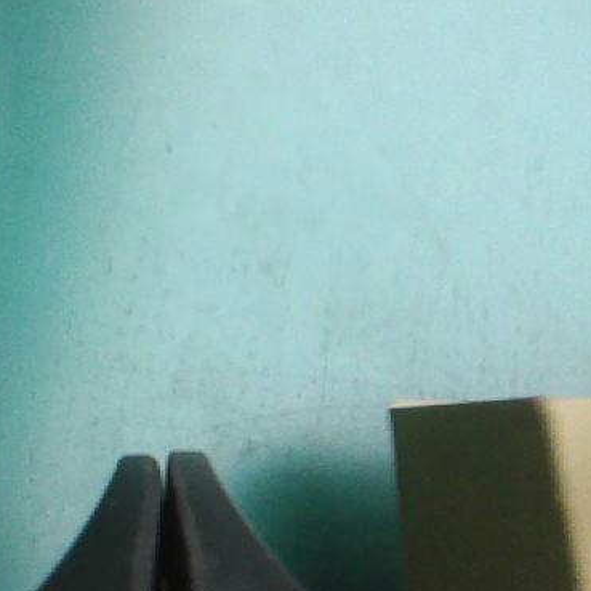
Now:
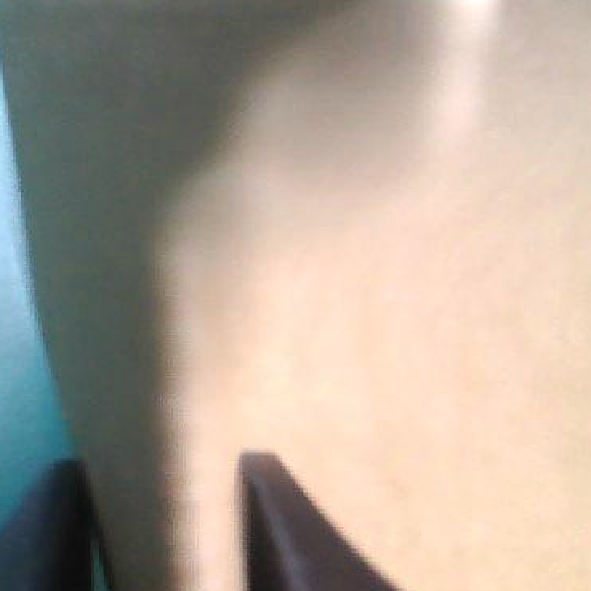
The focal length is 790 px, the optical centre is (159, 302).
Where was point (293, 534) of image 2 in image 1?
on the gripper
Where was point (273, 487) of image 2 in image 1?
on the gripper
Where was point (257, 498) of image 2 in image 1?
on the gripper
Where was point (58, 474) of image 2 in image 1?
on the gripper
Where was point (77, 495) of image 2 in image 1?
on the gripper
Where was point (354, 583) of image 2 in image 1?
on the gripper
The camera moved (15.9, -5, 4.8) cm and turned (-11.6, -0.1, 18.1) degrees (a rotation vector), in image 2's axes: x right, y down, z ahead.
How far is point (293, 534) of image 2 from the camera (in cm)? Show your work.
In image 1: it moves with the camera, so can't triangulate
Depth by eye ≈ 9.1 cm
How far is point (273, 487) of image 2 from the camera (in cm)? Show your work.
In image 1: it moves with the camera, so can't triangulate
Depth by eye ≈ 10.4 cm
